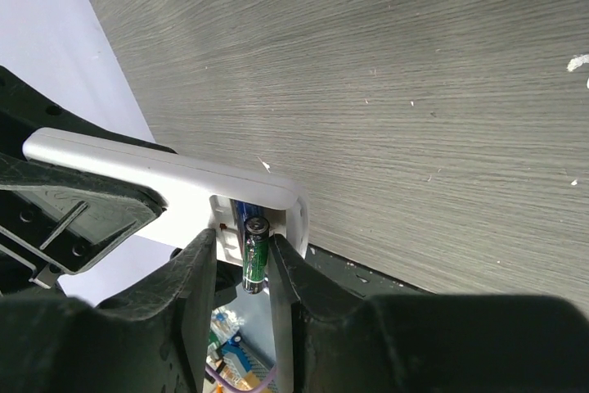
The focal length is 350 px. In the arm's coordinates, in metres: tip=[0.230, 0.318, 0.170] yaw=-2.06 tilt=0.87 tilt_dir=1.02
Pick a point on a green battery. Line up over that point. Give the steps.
Green battery: at (255, 257)
Going straight down, the gripper lands at: (438, 105)
Gap right in the image ≈ 0.013 m (measured in the arm's xy plane; from this camera angle, the point appears left of the landing spot)
Gap up in the image ≈ 0.003 m
Image right, in the arm's axes = (cos(yaw), sin(yaw)) = (cos(-2.06), sin(-2.06)) = (-0.470, -0.883)
Image up, in the arm's axes = (-sin(yaw), cos(yaw)) = (0.883, -0.470)
Move = gap right * image right + gap up * image up = 0.013 * (-0.470, -0.883) + 0.003 * (0.883, -0.470) = (-0.003, -0.013) m
Goal = tip + move = (0.230, 0.318) + (-0.003, -0.013) = (0.227, 0.305) m
Length of the move = sqrt((-0.003)^2 + (-0.013)^2) = 0.013 m
Lined up to begin with (within 0.02 m)? 0.013 < 0.02, so yes
